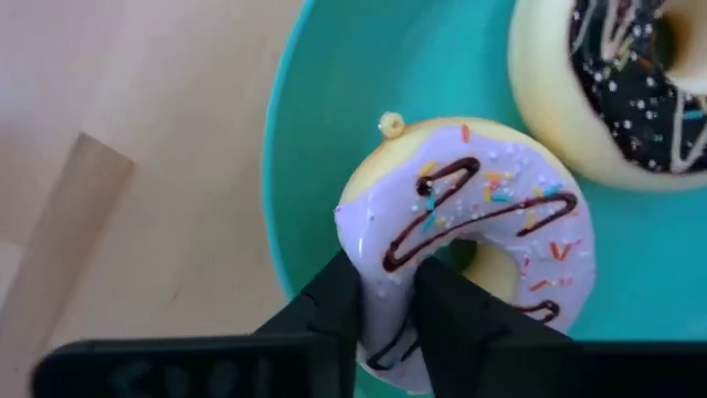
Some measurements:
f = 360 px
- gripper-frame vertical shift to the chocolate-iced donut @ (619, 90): Up by 0.051 m
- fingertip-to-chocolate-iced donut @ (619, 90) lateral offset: Right by 0.060 m
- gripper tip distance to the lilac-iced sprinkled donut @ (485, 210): 0.035 m
